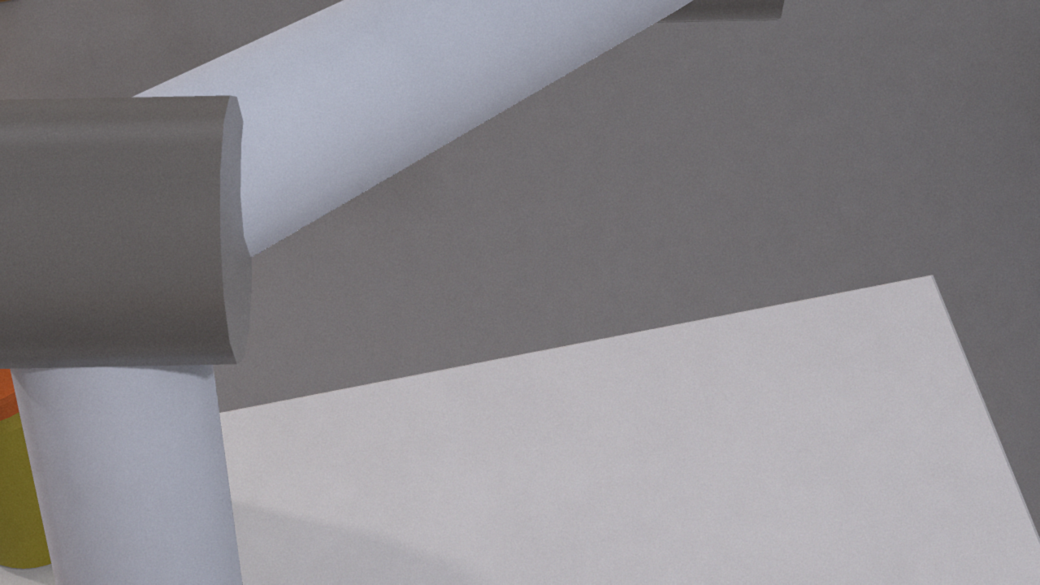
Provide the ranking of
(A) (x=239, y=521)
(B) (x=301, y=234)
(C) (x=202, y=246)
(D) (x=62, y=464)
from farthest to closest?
1. (B) (x=301, y=234)
2. (A) (x=239, y=521)
3. (D) (x=62, y=464)
4. (C) (x=202, y=246)

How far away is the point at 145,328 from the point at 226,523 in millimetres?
101

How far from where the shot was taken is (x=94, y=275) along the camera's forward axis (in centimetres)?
56.2

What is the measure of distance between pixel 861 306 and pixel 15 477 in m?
0.458

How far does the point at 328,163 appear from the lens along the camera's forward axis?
636mm

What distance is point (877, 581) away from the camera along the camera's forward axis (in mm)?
1189

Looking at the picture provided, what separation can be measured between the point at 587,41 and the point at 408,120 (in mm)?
107

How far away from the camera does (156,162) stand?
1.850 feet

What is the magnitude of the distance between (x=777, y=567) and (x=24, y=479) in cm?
37.2

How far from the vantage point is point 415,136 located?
0.674 metres

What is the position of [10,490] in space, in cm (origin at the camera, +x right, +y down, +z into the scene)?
(-24.1, 9.4, 113.1)

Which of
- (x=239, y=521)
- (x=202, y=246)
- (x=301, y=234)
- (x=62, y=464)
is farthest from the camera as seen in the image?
(x=301, y=234)

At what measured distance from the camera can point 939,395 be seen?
49.31 inches

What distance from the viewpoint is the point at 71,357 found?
582 millimetres

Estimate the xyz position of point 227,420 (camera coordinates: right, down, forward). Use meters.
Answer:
(-0.153, 0.067, 1.248)

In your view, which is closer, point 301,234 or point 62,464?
point 62,464

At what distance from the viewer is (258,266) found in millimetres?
2244

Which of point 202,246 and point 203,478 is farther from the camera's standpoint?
point 203,478

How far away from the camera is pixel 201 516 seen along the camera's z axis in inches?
25.16

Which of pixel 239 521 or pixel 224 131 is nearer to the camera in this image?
pixel 224 131

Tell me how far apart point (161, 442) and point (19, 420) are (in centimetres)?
50.3

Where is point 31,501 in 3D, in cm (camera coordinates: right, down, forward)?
(-23.4, 10.0, 114.4)
